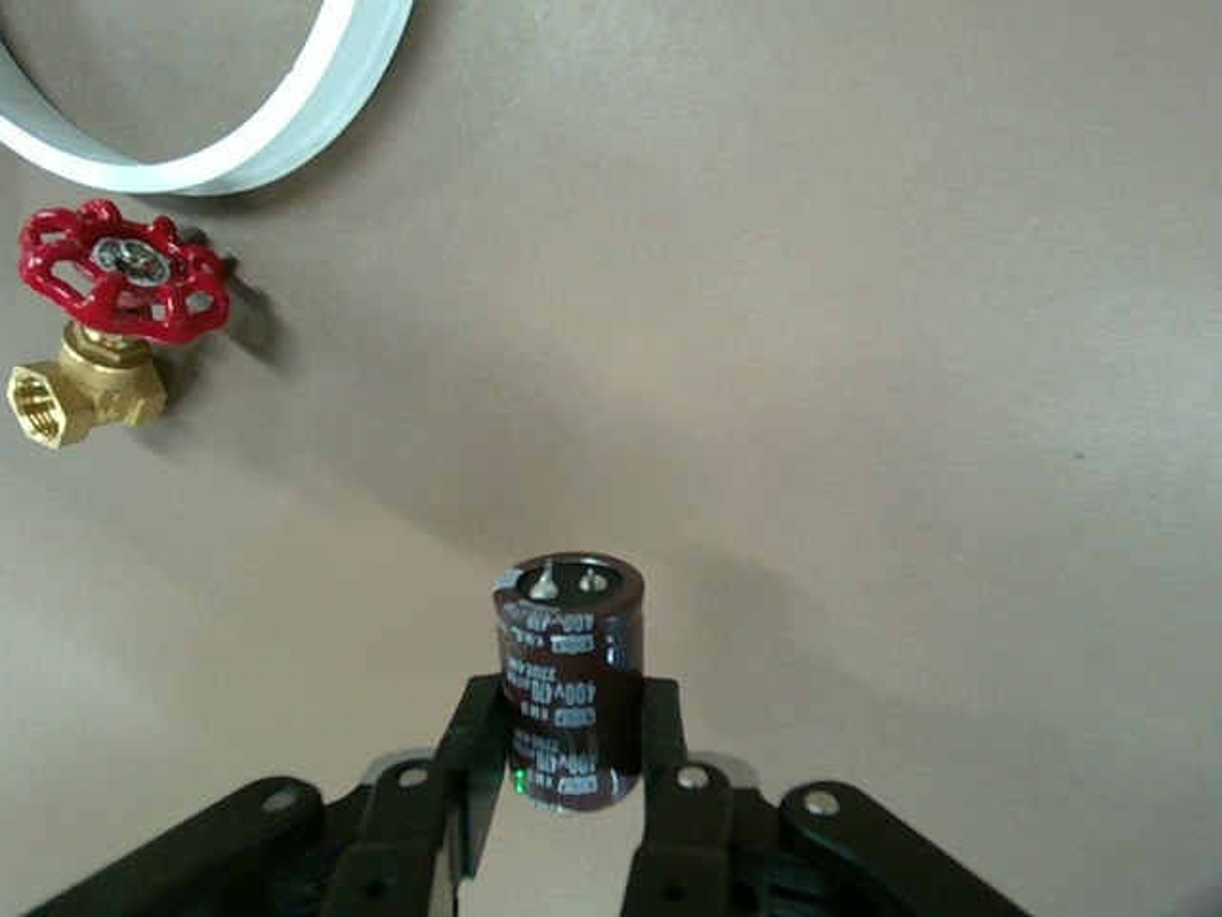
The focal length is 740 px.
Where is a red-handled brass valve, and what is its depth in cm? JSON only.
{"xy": [102, 316], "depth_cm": 18.9}
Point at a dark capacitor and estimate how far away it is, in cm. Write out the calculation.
Position in the image: (568, 679)
Edge pixels: (568, 553), (568, 812)
Apparent size = 812 - 553 = 259 px
Real size ≈ 5.2 cm
Distance from the camera = focal length * real size / apparent size = 740 * 5.2 / 259 = 14.9 cm
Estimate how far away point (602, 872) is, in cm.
26.5
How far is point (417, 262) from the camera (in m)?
0.21
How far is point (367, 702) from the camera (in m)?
0.27
